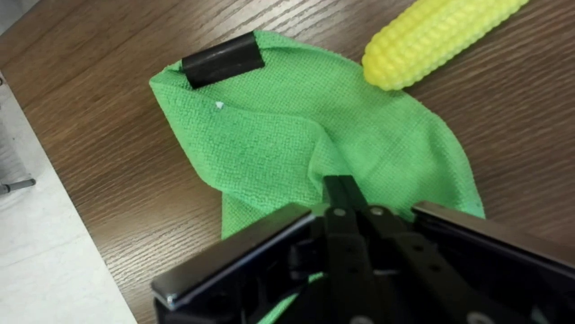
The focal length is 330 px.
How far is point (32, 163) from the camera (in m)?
1.192
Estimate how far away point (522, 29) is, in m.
0.168
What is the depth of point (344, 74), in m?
0.191
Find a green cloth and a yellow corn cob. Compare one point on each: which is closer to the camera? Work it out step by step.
Green cloth: at (304, 125), depth ≈ 20.1 cm
Yellow corn cob: at (440, 25), depth ≈ 15.8 cm
Depths: 15.8 < 20.1
Answer: yellow corn cob
